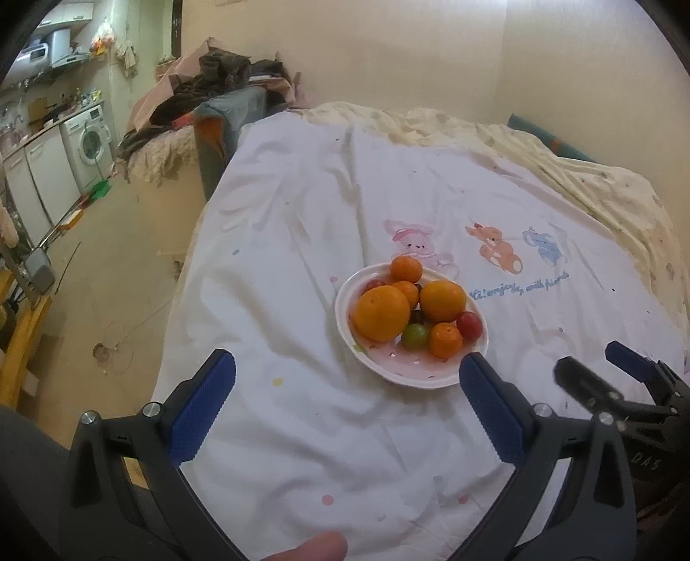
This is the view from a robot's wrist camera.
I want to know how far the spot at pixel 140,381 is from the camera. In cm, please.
63.8 cm
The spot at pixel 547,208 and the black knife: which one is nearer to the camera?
not in this picture
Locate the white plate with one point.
414,380
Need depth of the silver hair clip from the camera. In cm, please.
not in view
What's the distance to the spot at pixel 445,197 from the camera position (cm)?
56.0 cm
